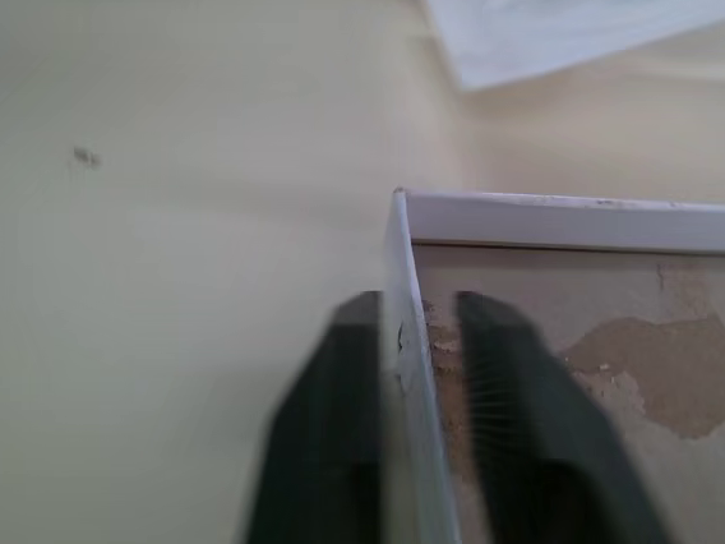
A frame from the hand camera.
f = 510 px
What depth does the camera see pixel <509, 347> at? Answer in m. From the lens, pixel <509, 347> is about 0.076 m away.
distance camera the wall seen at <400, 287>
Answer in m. The distance from the camera to the wall seen at <400, 287> is 0.102 m.
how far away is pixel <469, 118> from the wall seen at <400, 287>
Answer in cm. The wall seen at <400, 287> and pixel <469, 118> are 8.7 cm apart.
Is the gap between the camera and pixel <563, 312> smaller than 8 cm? nope
